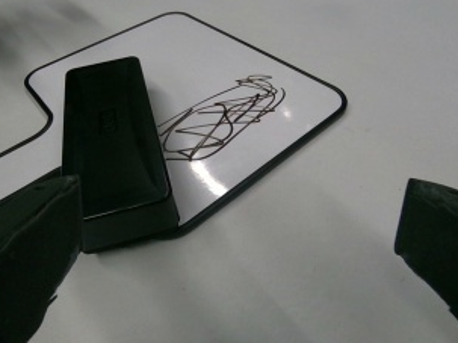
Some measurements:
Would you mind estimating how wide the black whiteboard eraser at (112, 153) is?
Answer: 5cm
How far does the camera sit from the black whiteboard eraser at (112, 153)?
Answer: 16cm
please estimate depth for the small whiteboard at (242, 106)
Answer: 22cm
